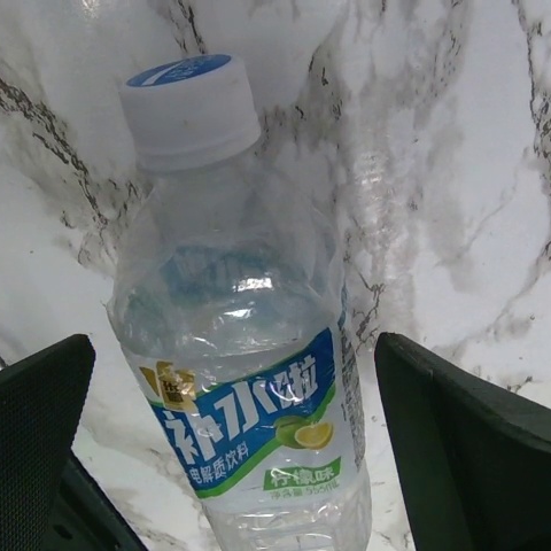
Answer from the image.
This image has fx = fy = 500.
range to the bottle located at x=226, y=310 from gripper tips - 33 millimeters
